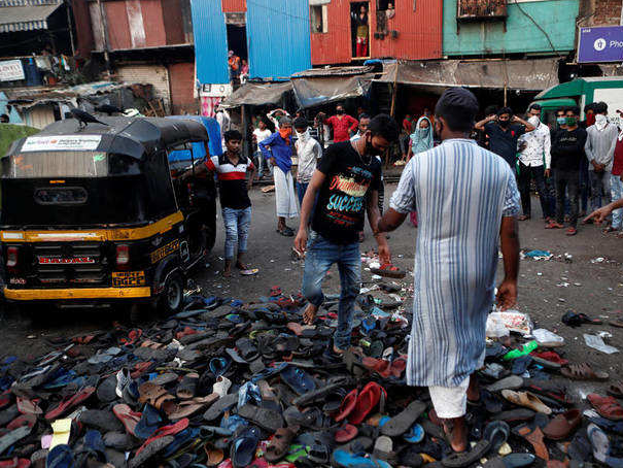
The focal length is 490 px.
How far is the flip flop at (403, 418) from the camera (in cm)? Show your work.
Opposite edges: (383, 435), (426, 403)
Physical size across the line of sight ≈ 34.3 cm
Size in pixels = √((426 - 383)² + (435 - 403)²) = 54 px
Distance = focal length × physical size / size in pixels = 490 × 34.3 / 54 = 311.2 cm
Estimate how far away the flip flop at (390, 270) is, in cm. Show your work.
Opposite edges: (369, 268), (406, 272)
Physical size across the line of sight ≈ 30.3 cm
Size in pixels = √((406 - 369)² + (272 - 268)²) = 37 px
Distance = focal length × physical size / size in pixels = 490 × 30.3 / 37 = 401.3 cm
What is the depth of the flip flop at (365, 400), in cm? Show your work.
Opposite edges: (381, 386), (349, 422)
Physical size across the line of sight ≈ 32.9 cm
Size in pixels = √((381 - 349)² + (422 - 386)²) = 48 px
Distance = focal length × physical size / size in pixels = 490 × 32.9 / 48 = 335.9 cm
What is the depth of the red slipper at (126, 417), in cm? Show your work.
Opposite edges: (112, 408), (137, 425)
Physical size across the line of sight ≈ 20.7 cm
Size in pixels = √((137 - 112)² + (425 - 408)²) = 30 px
Distance = focal length × physical size / size in pixels = 490 × 20.7 / 30 = 338.1 cm
